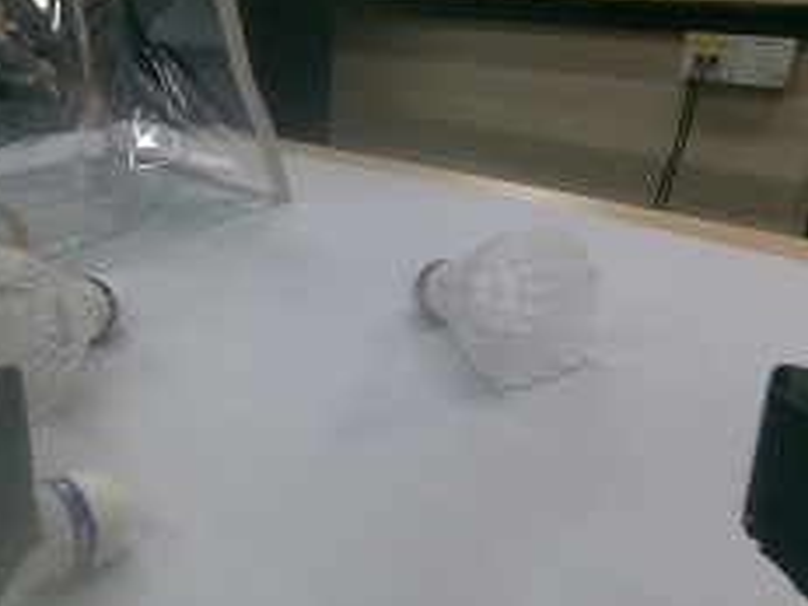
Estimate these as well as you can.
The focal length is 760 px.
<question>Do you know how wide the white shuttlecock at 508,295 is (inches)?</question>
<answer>About 2.4 inches.</answer>
